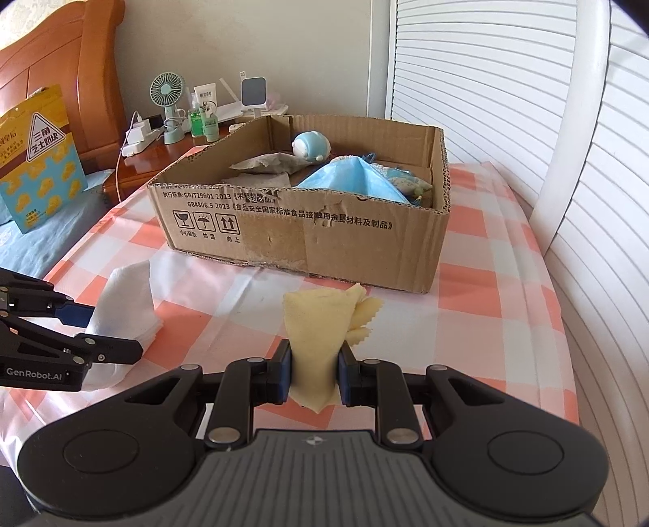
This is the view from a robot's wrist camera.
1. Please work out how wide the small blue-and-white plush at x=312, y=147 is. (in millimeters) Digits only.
48
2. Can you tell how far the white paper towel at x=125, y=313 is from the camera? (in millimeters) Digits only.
179
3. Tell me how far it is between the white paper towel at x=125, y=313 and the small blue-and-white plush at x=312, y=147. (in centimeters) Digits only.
28.2
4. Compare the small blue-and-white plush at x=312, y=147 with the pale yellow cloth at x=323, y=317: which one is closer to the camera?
pale yellow cloth
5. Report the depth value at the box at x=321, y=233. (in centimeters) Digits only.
21.0
